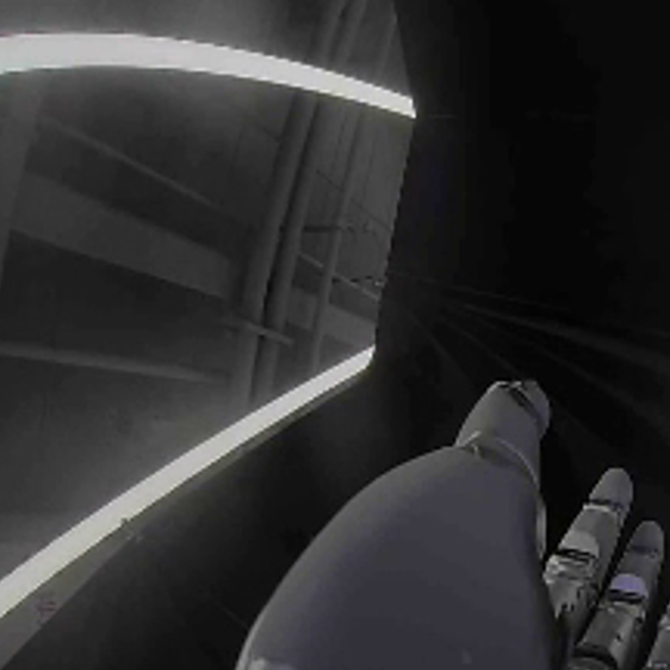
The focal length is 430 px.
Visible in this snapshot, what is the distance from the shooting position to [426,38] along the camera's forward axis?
4.629ft

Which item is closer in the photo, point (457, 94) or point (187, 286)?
point (457, 94)

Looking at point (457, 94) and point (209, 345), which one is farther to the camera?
point (209, 345)

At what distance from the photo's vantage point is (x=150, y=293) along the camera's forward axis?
87.19 inches

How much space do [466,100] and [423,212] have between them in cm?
38.4

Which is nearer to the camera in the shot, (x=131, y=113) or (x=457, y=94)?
(x=457, y=94)

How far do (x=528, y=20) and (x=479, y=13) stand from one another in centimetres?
17.4

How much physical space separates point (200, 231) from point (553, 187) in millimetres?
1880

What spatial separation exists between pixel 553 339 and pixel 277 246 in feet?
5.402

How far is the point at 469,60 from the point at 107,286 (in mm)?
1825

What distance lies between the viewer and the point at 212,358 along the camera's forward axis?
2.517 meters

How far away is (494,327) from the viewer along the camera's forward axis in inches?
46.81

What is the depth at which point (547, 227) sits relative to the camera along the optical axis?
1.151 meters

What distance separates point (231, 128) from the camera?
2.411m

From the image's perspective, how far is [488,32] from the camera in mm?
1217

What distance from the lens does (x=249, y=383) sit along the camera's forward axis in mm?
2311

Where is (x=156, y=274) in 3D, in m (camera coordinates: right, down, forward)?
(-0.902, -0.255, 2.106)

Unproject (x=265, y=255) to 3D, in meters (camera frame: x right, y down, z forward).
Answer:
(-0.376, -0.336, 2.285)

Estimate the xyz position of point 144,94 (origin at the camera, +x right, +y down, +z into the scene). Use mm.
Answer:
(-1023, -982, 2053)

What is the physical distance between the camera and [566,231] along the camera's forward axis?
110.0cm

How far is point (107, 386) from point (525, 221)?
210.2 centimetres
